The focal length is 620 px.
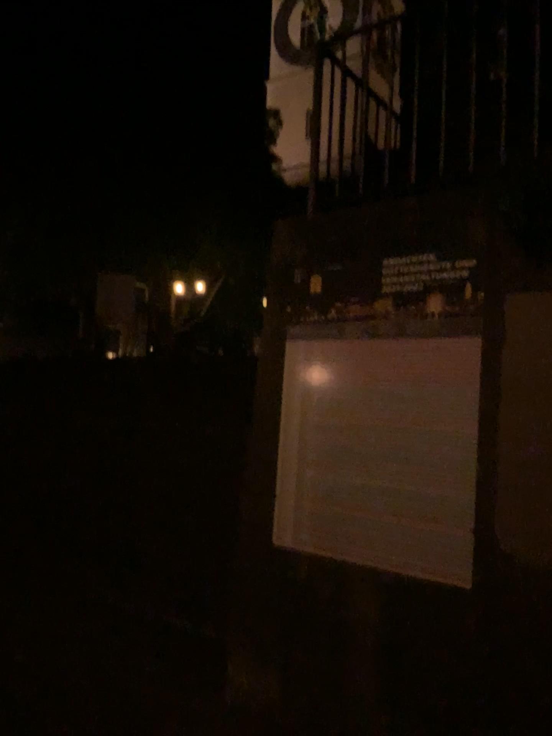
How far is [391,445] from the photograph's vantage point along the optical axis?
250 centimetres

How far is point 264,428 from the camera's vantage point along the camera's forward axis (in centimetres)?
291

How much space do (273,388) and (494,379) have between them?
1.03 meters

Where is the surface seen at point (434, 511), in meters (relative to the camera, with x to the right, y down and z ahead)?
(0.61, 0.58, 2.37)

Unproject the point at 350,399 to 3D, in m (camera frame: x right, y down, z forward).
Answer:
(0.32, 0.17, 2.63)

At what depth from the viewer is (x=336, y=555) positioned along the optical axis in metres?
2.61

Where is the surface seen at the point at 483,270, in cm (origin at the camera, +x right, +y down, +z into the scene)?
(79, -34, 234)

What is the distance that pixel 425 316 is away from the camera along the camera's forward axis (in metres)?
2.46

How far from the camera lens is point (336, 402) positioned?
267 cm

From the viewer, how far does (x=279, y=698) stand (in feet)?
8.91

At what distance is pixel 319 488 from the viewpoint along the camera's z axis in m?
2.69

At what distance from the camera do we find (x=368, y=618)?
248 centimetres

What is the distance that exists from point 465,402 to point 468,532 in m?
0.48

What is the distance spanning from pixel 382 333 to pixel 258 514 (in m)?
1.03

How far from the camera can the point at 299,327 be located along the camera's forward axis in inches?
111
